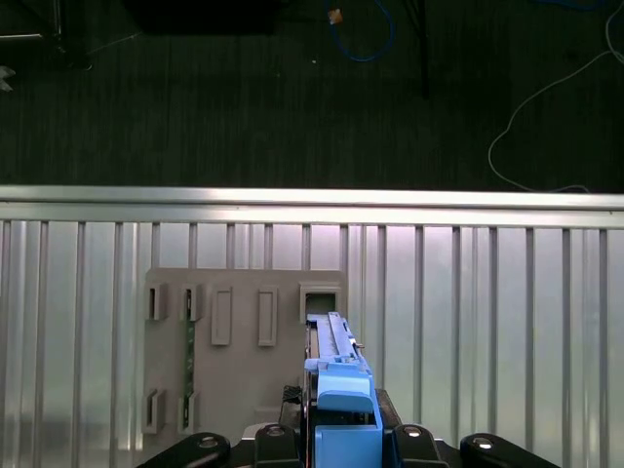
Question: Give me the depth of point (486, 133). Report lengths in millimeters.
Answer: 1234mm

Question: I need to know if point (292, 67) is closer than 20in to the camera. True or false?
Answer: false

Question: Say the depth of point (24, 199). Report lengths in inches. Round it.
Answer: 16in

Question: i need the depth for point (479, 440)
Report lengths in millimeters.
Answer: 109mm

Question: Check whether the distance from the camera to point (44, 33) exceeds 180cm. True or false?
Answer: false

